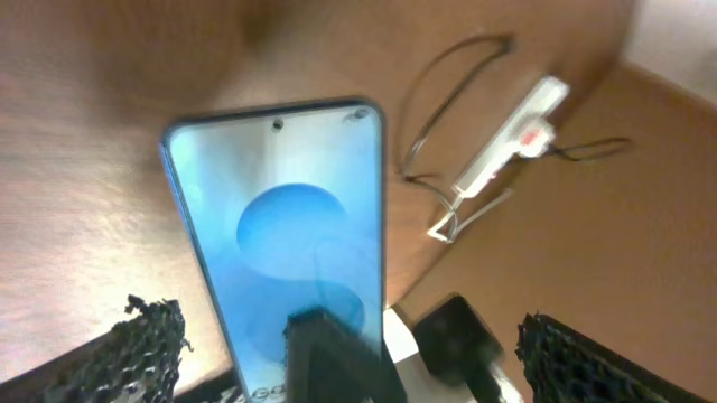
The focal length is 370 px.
The spot at (64,338) is how far from the camera? Round it.
Answer:
~9 inches
The spot at (543,110) is how far from the camera? Round it.
Answer:
~20 inches
The spot at (48,177) is how far from the camera? Round it.
Answer:
~6 inches
The spot at (575,211) is how far from the camera? Round it.
Answer:
~33 inches
The spot at (331,316) is how far from the camera? Round it.
Answer:
~7 inches
The spot at (424,77) is how far from the camera? Round it.
Answer:
~12 inches
Estimate how far from the lens the spot at (132,188) is. Round it.
Answer:
~7 inches
